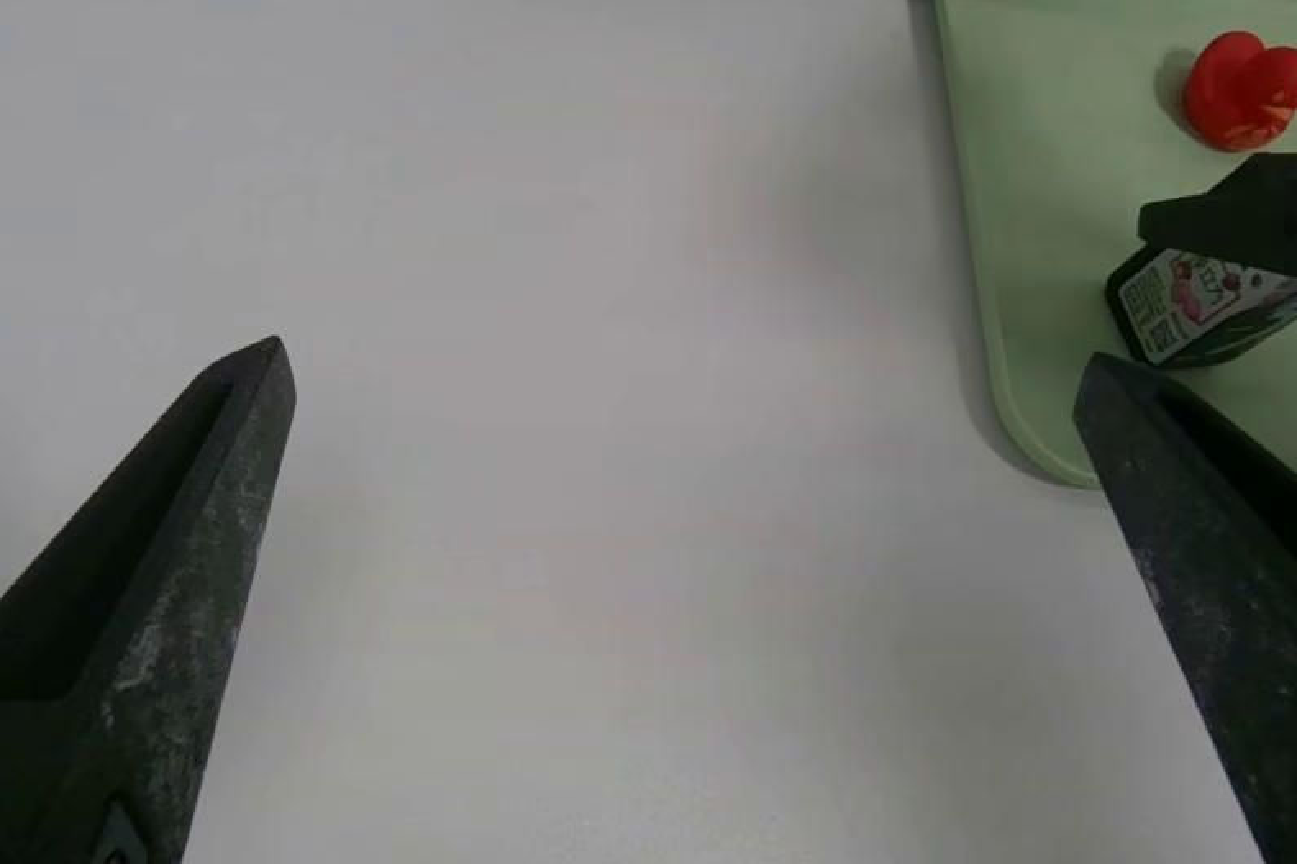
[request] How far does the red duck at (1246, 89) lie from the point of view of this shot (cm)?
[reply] about 42 cm
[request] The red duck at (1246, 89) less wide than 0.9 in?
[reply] no
